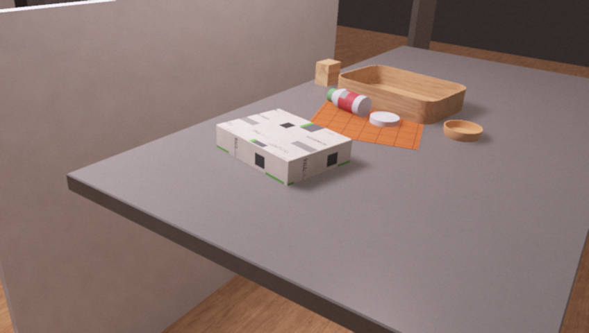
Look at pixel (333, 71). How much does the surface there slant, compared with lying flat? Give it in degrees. 90
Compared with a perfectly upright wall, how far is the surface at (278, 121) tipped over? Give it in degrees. 90
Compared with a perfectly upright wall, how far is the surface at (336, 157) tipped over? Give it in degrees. 0
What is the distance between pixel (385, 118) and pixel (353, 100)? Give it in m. 0.08
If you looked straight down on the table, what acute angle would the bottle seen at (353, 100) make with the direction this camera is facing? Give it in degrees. 42
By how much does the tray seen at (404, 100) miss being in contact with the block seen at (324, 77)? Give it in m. 0.06
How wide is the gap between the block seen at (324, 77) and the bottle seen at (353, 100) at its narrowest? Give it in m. 0.13
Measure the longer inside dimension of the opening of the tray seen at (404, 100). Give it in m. 0.24
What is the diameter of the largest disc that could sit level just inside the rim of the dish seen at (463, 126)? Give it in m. 0.07
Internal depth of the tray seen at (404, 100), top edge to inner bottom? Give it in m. 0.05
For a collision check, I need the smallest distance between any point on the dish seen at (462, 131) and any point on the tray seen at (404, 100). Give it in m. 0.03
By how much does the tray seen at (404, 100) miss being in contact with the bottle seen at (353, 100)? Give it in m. 0.03
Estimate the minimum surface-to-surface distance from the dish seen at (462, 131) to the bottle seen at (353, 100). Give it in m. 0.15
